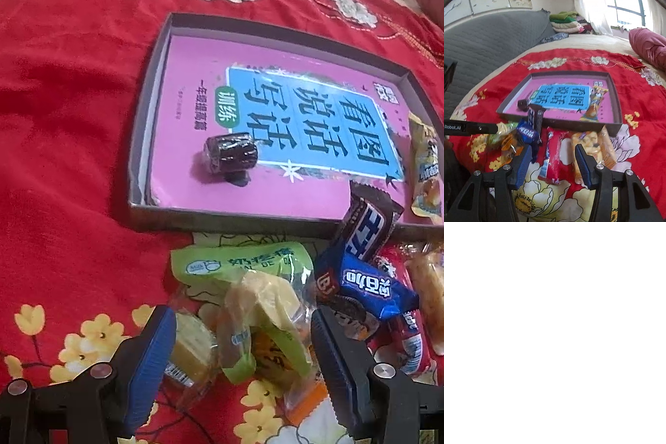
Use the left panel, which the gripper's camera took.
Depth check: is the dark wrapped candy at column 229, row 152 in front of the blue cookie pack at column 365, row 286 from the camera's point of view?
No

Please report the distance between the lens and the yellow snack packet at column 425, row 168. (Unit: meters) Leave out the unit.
0.222

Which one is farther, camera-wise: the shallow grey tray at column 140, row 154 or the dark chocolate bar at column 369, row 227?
shallow grey tray

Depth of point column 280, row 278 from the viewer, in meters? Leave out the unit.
0.141

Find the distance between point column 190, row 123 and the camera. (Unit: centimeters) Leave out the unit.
22.3

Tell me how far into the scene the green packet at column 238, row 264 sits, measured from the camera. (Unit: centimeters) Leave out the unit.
15.7

